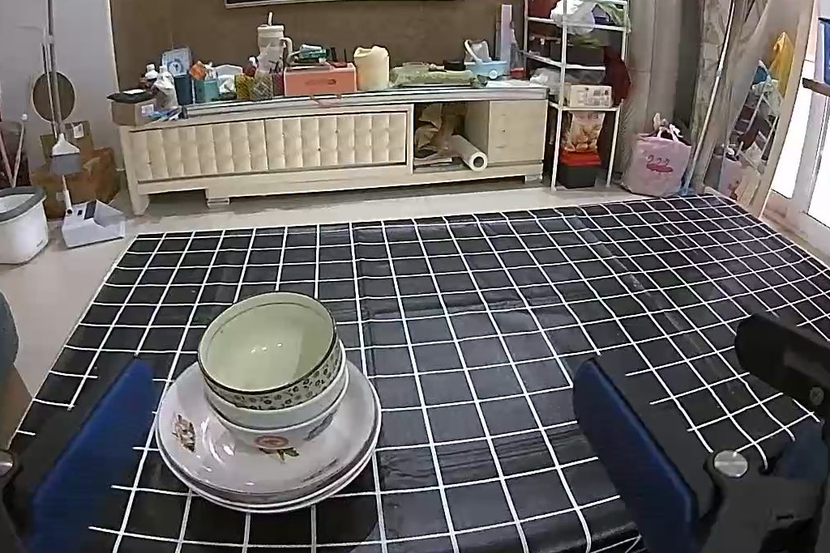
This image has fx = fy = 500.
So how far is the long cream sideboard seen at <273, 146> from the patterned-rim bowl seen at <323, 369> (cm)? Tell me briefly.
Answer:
I'd say 161.5 cm.
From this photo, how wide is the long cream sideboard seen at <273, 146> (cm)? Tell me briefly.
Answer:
Approximately 37.0 cm.
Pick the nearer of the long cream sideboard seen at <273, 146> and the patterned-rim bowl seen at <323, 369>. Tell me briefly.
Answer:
Closer: the patterned-rim bowl
